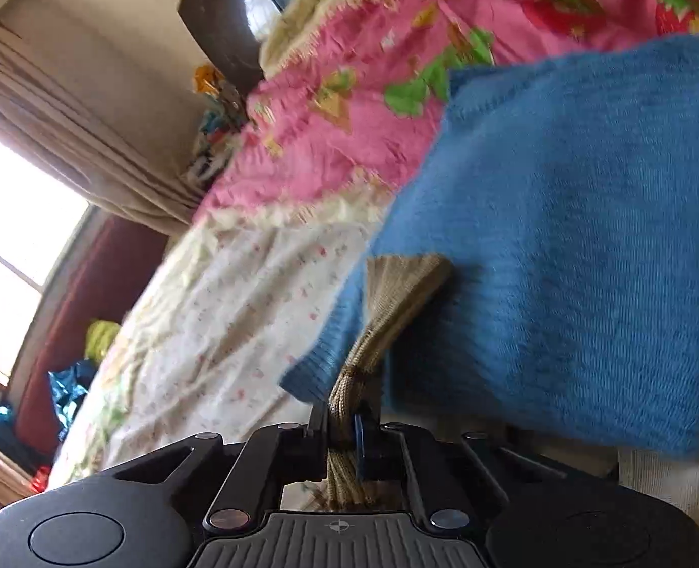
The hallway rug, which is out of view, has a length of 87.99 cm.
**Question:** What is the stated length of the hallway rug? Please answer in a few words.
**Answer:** 87.99 cm

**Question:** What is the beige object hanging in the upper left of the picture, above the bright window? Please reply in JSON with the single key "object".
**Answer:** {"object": "curtain"}

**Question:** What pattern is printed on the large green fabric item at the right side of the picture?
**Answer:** The large fabric item at the right is blue rather than green, and it has no visible printed pattern.

**Question:** Work out how far the spot at pixel (152,28) is from the camera's viewpoint. I need it in inches.
**Answer:** Depth: 50.6 inches.

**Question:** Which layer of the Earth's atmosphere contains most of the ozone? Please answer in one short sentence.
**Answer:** Most of the ozone is found in the stratosphere.

**Question:** Please tell me the depth of the folded blue sweater located at (568,273) as seen from the camera. I need it in inches.
**Answer:** Roughly 4.5 inches from the viewpoint.

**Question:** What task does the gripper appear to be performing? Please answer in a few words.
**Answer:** Picking up a brown ribbed cloth

